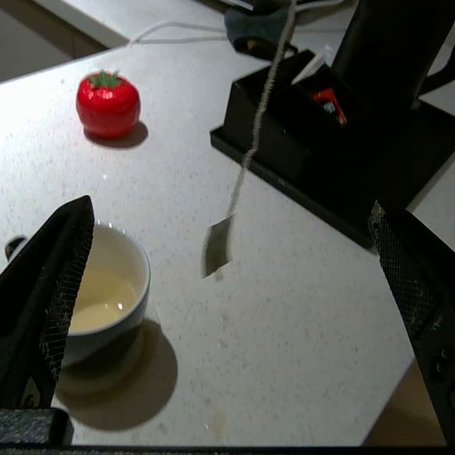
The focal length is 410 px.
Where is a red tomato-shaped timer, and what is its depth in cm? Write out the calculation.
Pixel: (107, 103)
Opposite edges: (108, 72), (108, 138)
Size in the image = 138 - 72 = 66 px
Actual size ≈ 7.6 cm
Distance from the camera = focal length × actual size / size in the image = 410 × 7.6 / 66 = 47.2 cm
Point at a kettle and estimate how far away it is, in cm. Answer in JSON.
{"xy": [399, 29], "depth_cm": 49.3}
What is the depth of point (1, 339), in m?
0.080
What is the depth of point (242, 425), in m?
0.315
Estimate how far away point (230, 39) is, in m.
0.715
